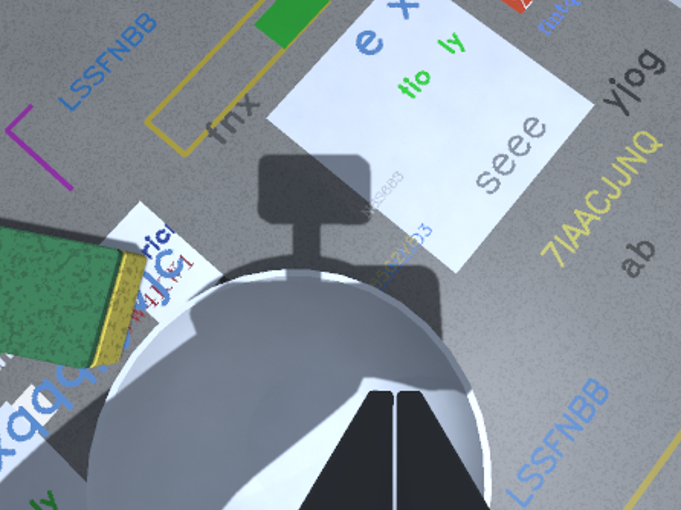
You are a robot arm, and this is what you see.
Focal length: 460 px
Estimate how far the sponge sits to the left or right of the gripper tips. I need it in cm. That's 16.9 cm to the left.
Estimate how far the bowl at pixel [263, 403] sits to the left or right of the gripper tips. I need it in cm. That's 7.1 cm to the left.
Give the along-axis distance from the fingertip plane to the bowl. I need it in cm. Around 12.2 cm to go.
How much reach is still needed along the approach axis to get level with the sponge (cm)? About 11.9 cm along the axis.
